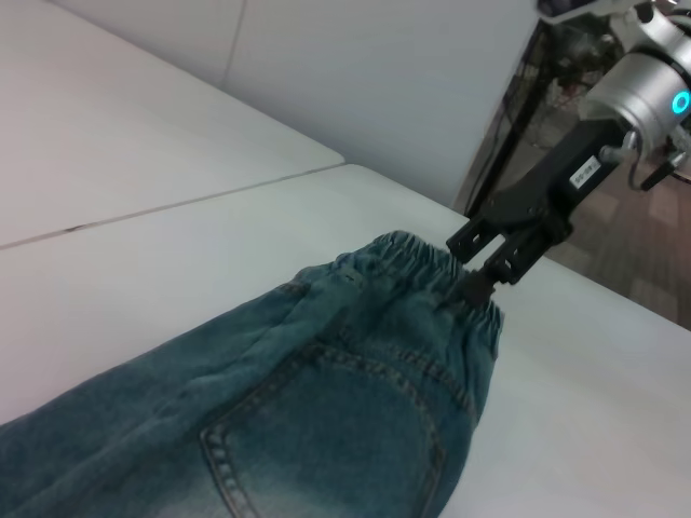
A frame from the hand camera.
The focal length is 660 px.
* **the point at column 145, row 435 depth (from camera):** 28.5 centimeters
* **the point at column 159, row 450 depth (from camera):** 28.5 centimeters
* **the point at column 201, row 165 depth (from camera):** 67.4 centimeters
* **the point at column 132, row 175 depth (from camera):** 59.7 centimeters
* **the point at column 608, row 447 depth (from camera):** 46.7 centimeters
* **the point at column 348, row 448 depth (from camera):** 32.4 centimeters
